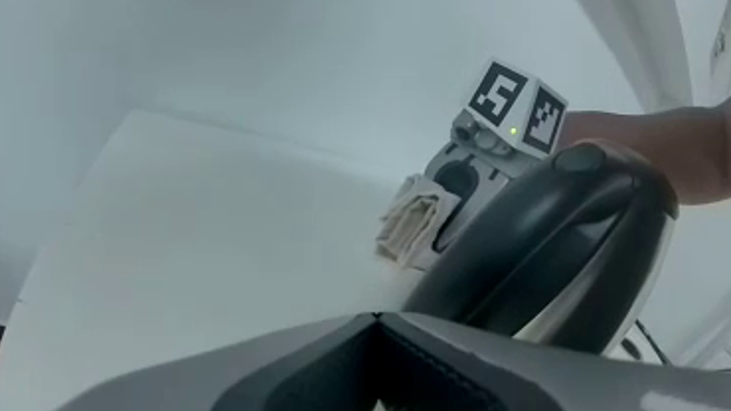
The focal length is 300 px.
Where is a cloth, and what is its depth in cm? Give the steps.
Pixel: (421, 208)
Edges: (397, 266), (433, 182)
Size in the image = √((433 - 397)² + (266 - 182)²) = 91 px
Real size ≈ 8.4 cm
Depth = focal length · real size / size in the image = 300 · 8.4 / 91 = 27.7 cm
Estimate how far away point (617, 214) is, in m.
0.133
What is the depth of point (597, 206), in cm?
12.4
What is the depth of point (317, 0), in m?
0.391
